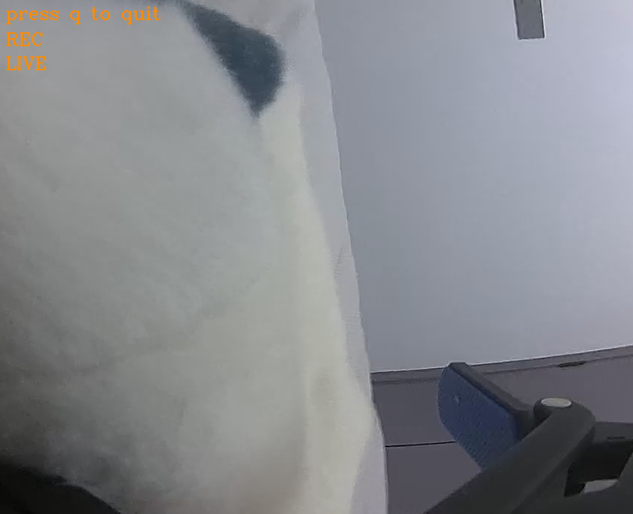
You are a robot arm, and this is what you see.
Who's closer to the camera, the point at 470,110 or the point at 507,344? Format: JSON {"result": "point at 470,110"}
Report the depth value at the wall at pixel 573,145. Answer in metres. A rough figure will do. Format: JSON {"result_m": 1.6}
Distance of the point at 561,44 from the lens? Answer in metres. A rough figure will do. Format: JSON {"result_m": 1.5}
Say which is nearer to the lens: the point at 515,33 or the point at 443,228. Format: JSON {"result": "point at 515,33"}
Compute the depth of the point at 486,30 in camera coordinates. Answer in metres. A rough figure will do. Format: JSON {"result_m": 1.5}
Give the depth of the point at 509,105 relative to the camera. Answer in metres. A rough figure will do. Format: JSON {"result_m": 1.6}
